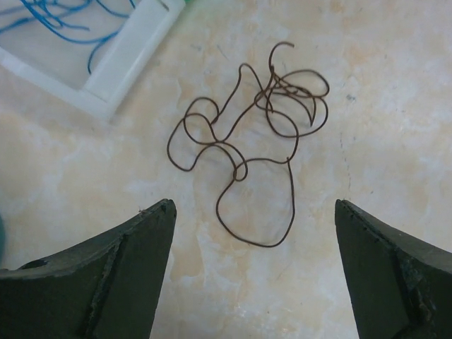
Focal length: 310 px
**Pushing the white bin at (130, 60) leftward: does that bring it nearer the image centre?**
no

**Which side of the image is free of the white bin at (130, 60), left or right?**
right

